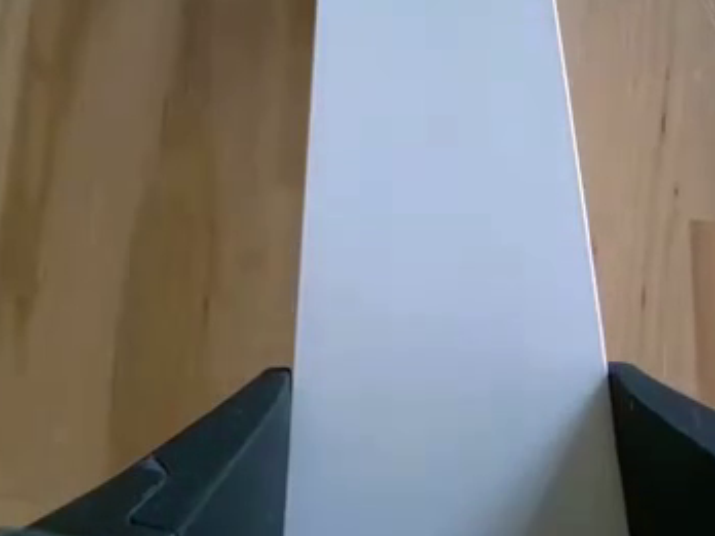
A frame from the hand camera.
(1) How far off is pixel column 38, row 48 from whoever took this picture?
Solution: About 23.5 cm.
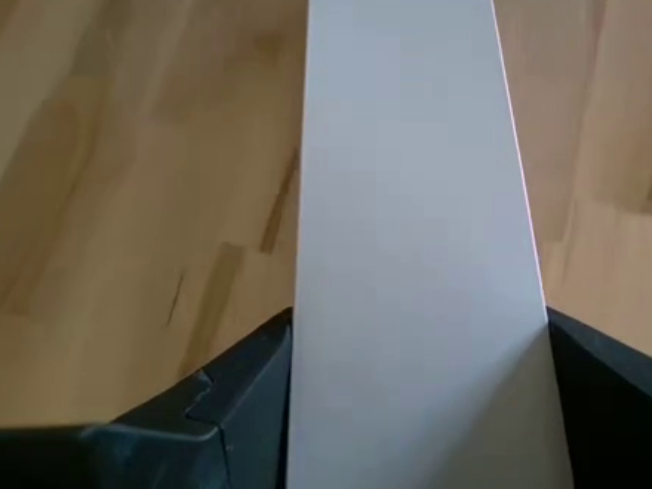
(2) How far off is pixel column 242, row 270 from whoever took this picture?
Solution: About 18.9 cm.
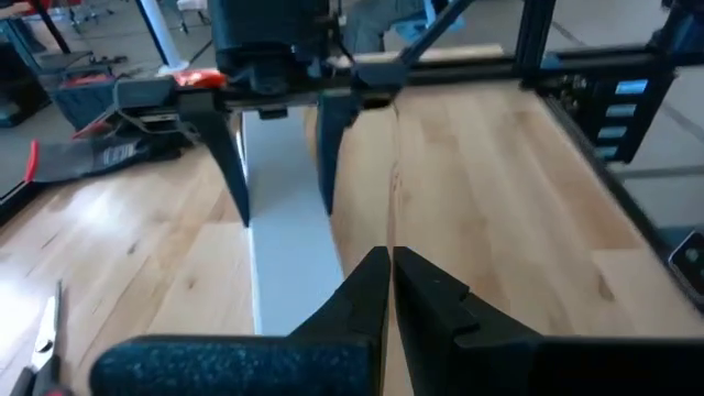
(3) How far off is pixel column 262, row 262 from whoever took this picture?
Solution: About 20.3 cm.
